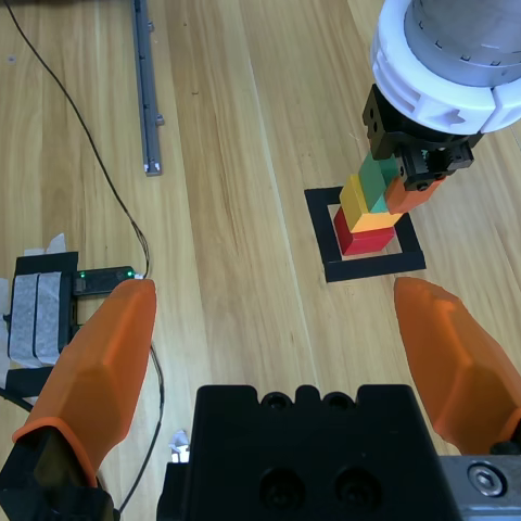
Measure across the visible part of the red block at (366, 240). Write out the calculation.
Actual size ~ 4.8 cm
Opposite edges: (336, 229), (384, 247)
Apparent size = sqrt((384 - 336)**2 + (247 - 229)**2) = 51 px
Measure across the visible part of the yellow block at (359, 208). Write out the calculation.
Actual size ~ 4.9 cm
Opposite edges: (340, 191), (382, 228)
Apparent size = sqrt((382 - 340)**2 + (228 - 191)**2) = 56 px
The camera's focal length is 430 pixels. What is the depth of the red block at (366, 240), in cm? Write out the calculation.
Depth = focal length * actual size / apparent size = 430 * 4.8 / 51 = 40.5 cm
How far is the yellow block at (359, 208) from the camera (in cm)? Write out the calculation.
Depth = focal length * actual size / apparent size = 430 * 4.9 / 56 = 37.6 cm
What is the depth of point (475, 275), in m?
0.419
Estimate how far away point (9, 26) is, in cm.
48.8
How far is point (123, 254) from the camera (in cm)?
40.3
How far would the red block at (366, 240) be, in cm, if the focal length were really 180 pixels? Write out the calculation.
Depth = focal length * actual size / apparent size = 180 * 4.8 / 51 = 16.9 cm
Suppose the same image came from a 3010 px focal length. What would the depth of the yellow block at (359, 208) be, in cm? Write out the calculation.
Depth = focal length * actual size / apparent size = 3010 * 4.9 / 56 = 263.4 cm
